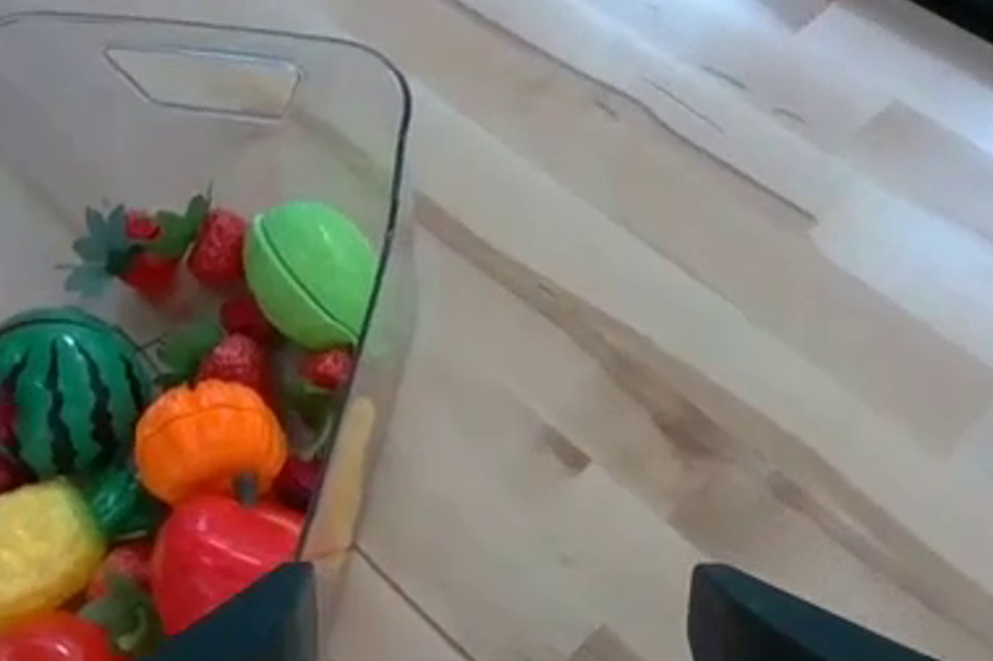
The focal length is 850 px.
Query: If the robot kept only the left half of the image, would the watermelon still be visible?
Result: Yes.
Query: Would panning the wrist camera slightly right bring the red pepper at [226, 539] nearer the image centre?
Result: No.
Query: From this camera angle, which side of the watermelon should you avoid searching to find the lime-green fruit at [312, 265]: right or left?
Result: Left.
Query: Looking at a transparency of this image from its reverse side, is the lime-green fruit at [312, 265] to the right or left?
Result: Right.
